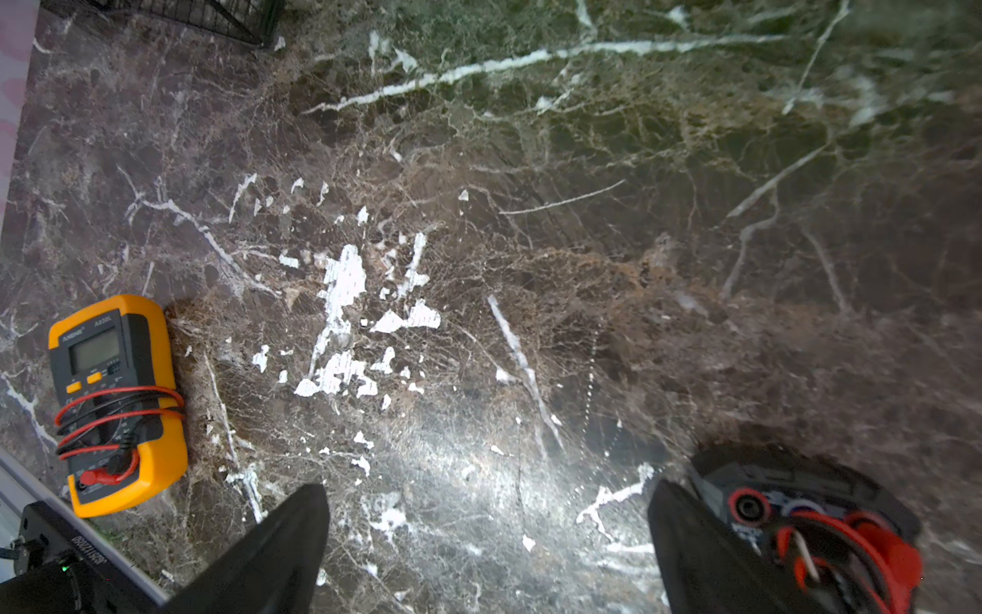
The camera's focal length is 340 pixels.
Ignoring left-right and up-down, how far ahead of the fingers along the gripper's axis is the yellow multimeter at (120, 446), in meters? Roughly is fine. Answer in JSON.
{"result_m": 0.10}
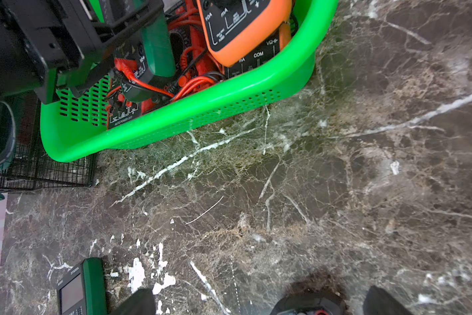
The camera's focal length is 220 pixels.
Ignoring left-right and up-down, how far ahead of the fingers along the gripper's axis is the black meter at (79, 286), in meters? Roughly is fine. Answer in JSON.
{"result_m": 0.16}
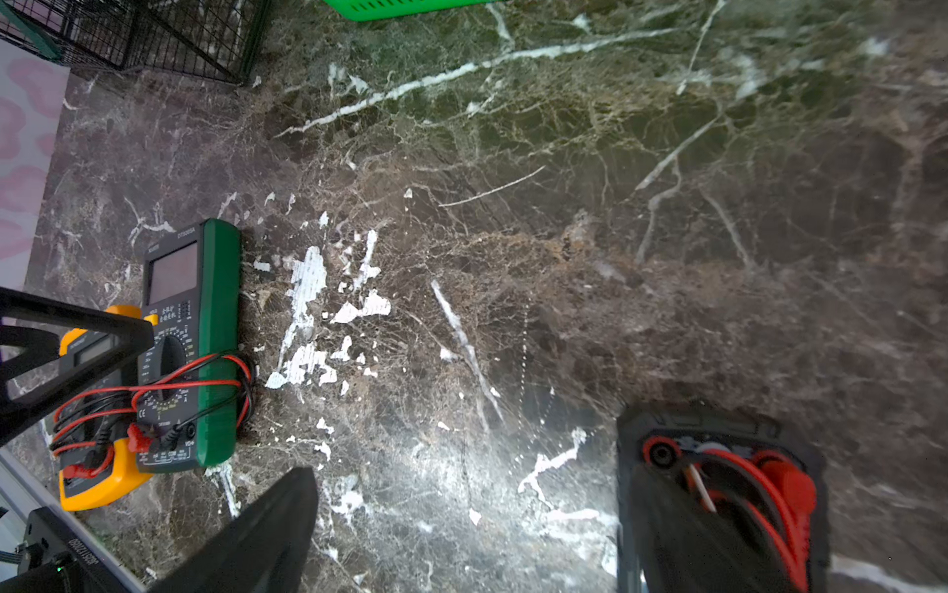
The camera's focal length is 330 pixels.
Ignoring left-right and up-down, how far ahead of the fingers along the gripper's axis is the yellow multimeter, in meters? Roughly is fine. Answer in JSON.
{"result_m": 0.09}
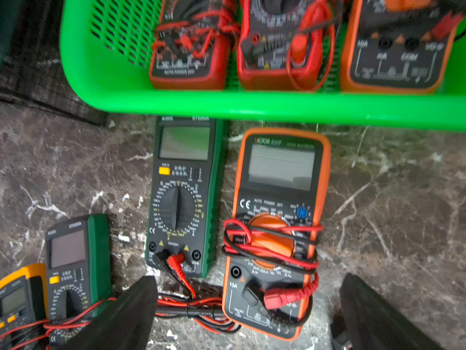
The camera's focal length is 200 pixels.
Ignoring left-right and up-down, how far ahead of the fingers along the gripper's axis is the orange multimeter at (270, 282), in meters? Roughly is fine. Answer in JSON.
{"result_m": 0.05}
